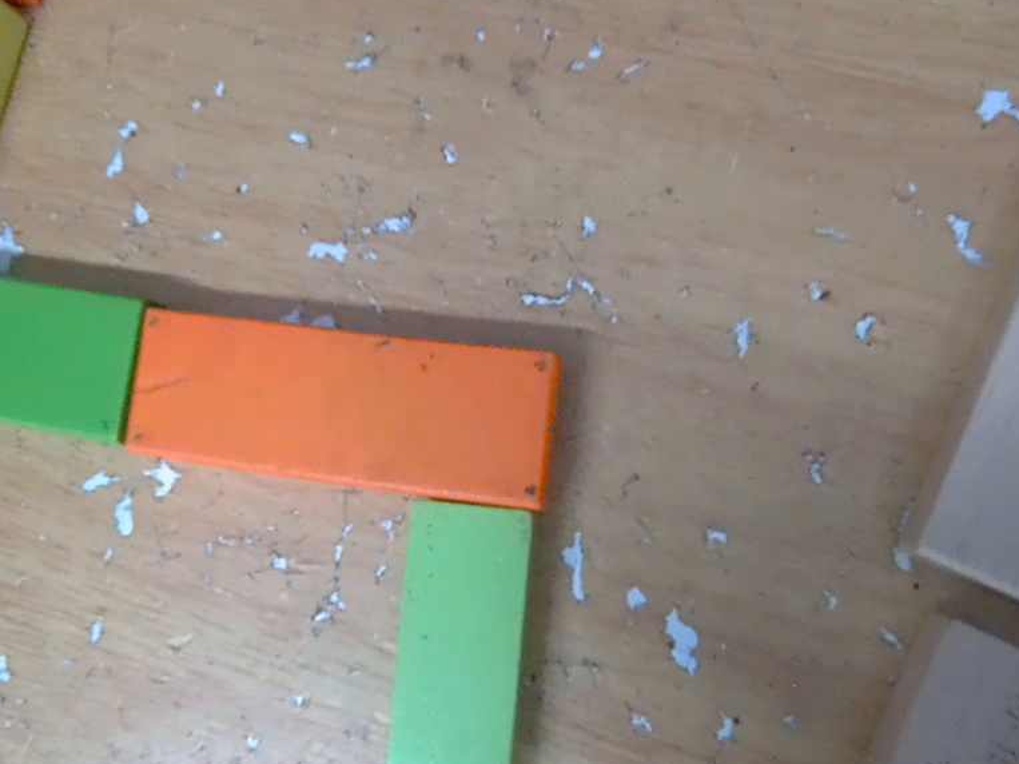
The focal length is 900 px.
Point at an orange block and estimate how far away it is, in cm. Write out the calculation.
Position in the image: (266, 398)
Endpoints: (135, 382), (551, 433)
Apparent size = sqrt((551 - 135)^2 + (433 - 382)^2) = 419 px
True size ≈ 8.8 cm
Distance from the camera = focal length * true size / apparent size = 900 * 8.8 / 419 = 18.9 cm
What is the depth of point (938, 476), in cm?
16.2
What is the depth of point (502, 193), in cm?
19.1
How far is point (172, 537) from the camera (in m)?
0.200
